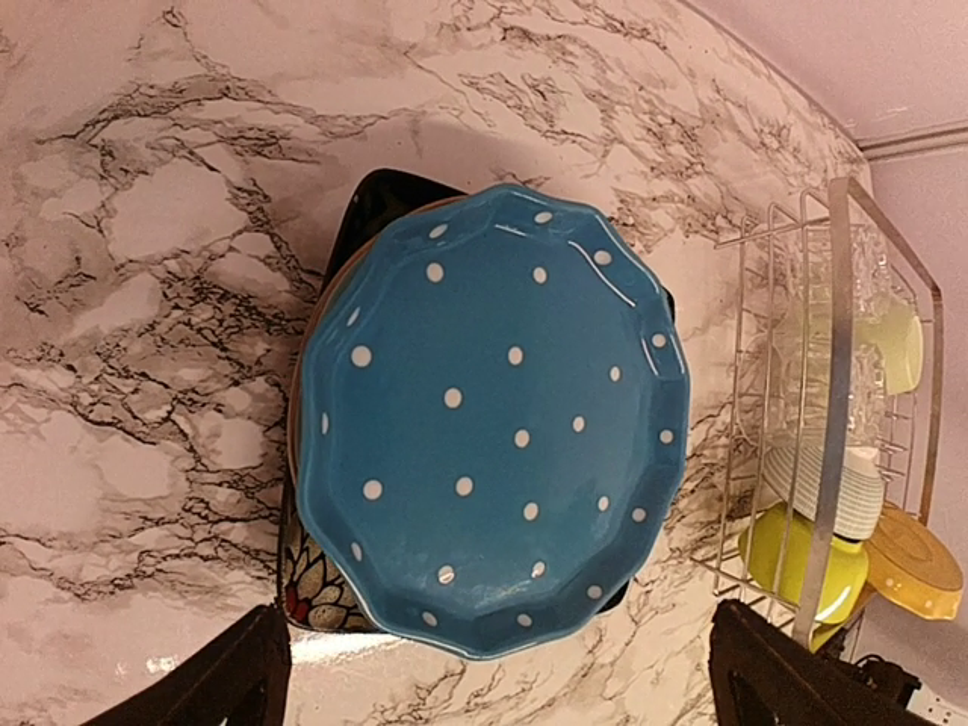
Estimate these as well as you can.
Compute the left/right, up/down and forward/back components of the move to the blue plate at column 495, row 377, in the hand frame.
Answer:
0.0 inches to the left, 0.0 inches up and 4.9 inches forward
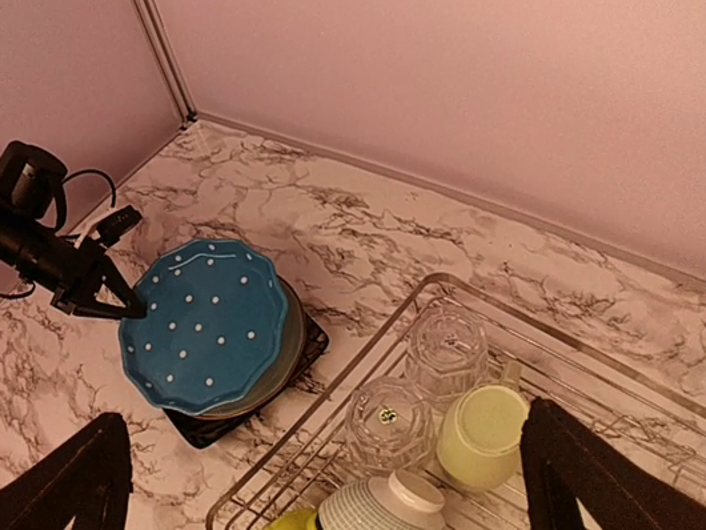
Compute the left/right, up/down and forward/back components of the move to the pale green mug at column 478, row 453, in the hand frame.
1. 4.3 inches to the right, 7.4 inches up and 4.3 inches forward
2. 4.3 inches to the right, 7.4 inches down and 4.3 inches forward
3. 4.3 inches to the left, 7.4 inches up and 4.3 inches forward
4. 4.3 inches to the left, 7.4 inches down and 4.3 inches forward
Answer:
2. 4.3 inches to the right, 7.4 inches down and 4.3 inches forward
